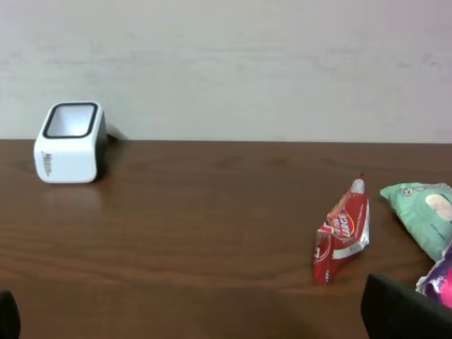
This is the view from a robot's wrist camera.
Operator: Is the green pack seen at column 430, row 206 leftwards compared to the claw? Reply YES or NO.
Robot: NO
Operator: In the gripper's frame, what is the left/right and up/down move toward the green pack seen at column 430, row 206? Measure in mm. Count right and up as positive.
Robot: (262, -95)
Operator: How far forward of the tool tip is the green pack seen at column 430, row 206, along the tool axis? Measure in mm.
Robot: 247
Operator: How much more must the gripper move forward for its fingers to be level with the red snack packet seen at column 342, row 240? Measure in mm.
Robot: 207
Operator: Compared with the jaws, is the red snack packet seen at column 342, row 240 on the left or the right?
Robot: right
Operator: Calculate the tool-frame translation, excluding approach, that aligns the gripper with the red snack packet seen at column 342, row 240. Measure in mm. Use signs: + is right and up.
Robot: (155, -111)
